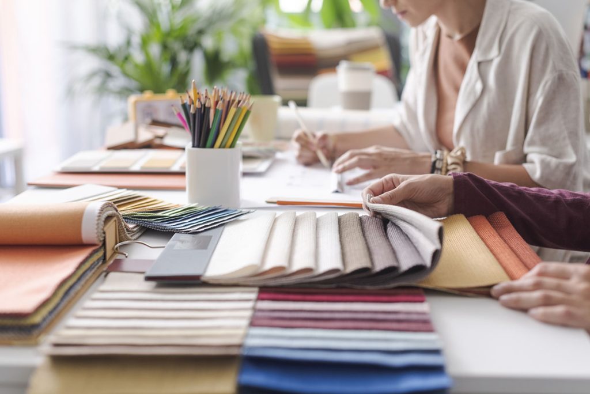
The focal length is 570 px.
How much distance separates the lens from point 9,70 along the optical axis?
3264 millimetres

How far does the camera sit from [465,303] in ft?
1.94

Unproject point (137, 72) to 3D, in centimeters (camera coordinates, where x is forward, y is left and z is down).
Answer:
(320, 88, -70)

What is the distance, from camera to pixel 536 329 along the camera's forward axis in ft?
1.76

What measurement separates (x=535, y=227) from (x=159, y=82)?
8.92ft

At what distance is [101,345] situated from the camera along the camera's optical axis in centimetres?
47

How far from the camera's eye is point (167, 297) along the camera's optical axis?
0.56 meters

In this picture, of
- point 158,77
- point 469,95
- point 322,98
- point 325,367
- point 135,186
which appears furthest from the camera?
point 158,77

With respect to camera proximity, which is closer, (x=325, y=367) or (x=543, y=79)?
(x=325, y=367)

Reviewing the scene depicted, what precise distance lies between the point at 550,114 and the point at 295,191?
542mm

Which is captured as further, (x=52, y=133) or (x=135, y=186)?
(x=52, y=133)

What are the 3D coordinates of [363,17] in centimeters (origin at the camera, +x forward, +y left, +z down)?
(382, -46, -120)

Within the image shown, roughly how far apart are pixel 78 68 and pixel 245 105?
305 cm

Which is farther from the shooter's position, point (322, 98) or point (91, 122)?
point (91, 122)

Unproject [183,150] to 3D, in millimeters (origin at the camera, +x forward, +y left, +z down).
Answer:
(1453, 284, -119)

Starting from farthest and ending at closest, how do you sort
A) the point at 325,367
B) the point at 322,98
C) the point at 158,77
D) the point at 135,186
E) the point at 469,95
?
the point at 158,77, the point at 322,98, the point at 469,95, the point at 135,186, the point at 325,367

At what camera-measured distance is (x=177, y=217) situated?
32.0 inches

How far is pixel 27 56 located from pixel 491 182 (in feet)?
10.5

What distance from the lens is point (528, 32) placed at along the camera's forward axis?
1.18 meters

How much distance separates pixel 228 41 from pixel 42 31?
44.3 inches

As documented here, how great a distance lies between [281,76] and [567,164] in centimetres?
231

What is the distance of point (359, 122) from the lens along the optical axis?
1.72 m

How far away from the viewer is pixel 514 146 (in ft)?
3.98
